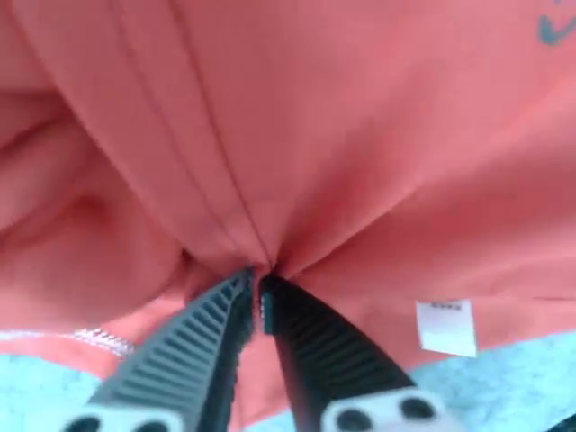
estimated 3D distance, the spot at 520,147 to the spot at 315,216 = 6.8 cm
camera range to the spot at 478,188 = 13.8 cm
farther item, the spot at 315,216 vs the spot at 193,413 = the spot at 315,216
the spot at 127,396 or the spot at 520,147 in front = the spot at 127,396
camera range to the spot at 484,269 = 14.8 cm
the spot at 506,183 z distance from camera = 13.6 cm
